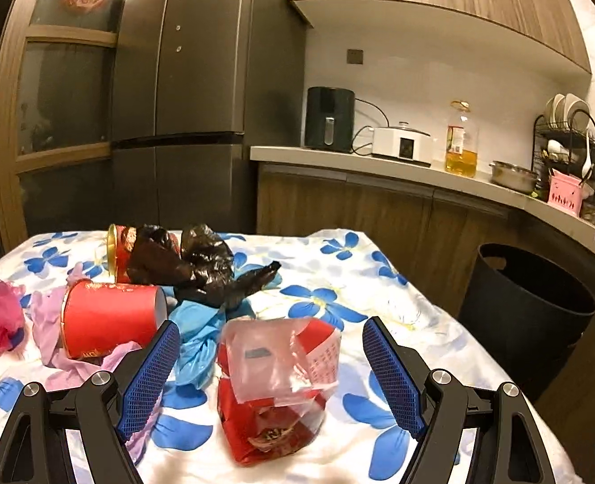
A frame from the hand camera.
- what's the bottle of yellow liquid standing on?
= the kitchen counter
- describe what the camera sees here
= A two-jaw gripper faces a table with a blue-flowered cloth, scattered with crumpled bags, wrappers and red cylindrical containers, in a kitchen with a dark fridge, a counter and a black bin.
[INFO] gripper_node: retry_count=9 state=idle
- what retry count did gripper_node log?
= 9
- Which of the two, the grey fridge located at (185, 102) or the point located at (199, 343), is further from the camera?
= grey fridge
